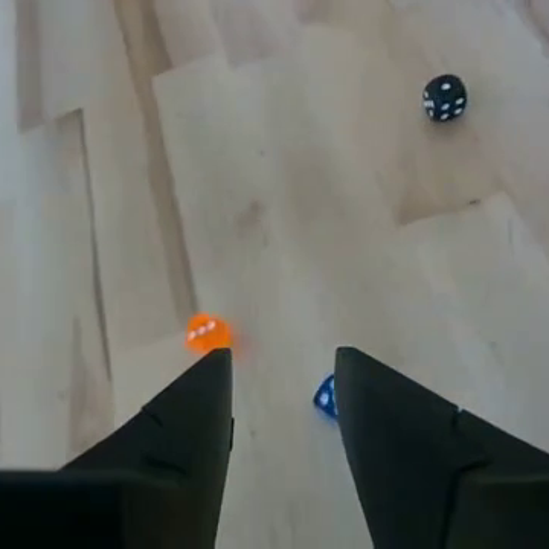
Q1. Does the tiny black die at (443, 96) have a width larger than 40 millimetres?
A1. no

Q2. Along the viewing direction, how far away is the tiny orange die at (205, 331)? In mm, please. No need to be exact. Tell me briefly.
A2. Maybe 189 millimetres.

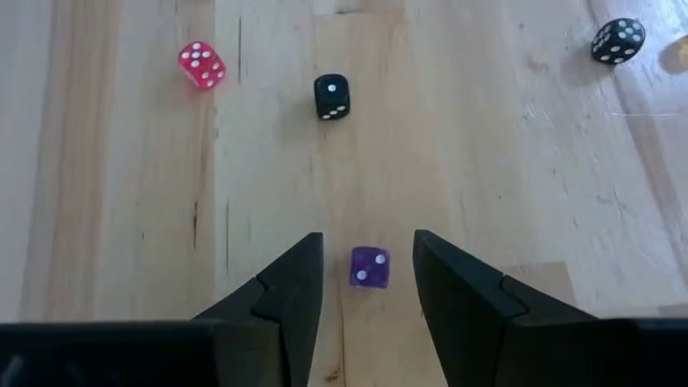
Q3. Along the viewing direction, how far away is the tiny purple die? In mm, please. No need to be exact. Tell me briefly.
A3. Maybe 120 millimetres.

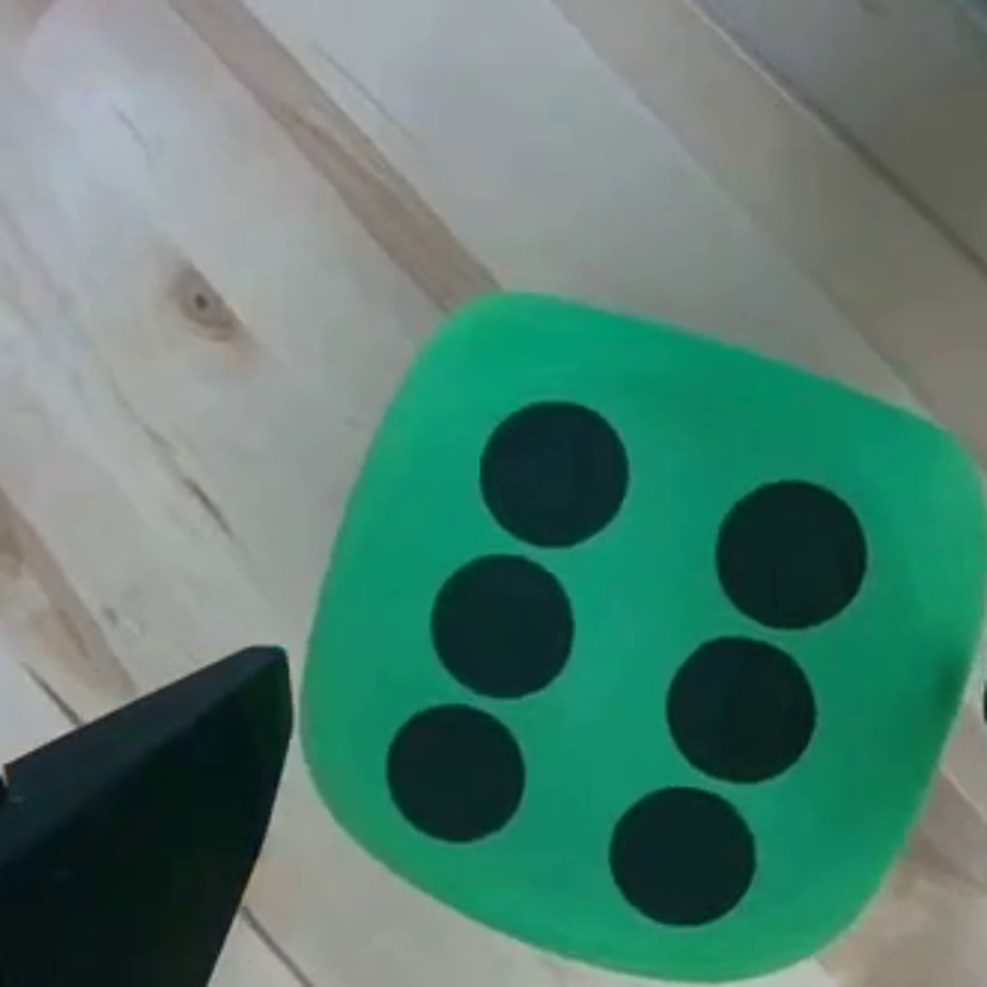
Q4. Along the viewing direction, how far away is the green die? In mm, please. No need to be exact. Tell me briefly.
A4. Maybe 114 millimetres.

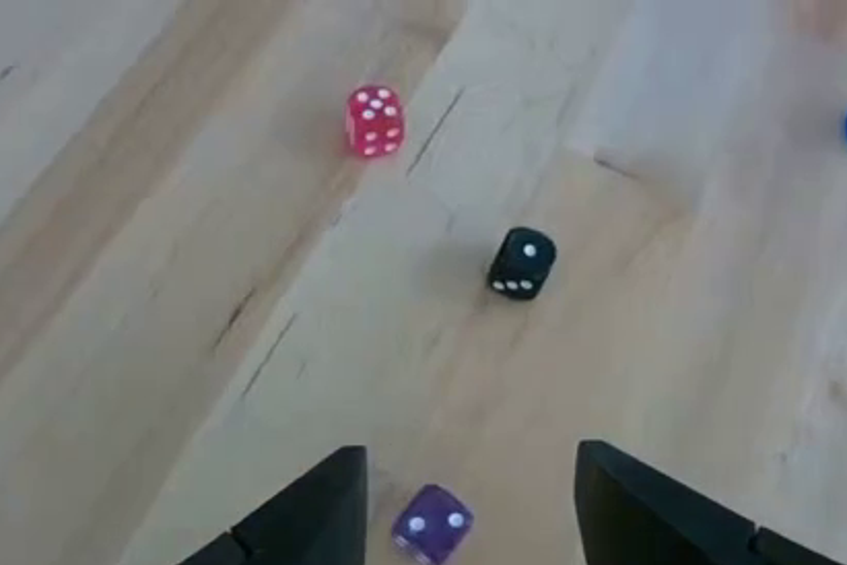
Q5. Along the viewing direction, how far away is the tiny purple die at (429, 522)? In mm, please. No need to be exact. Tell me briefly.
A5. Maybe 142 millimetres.

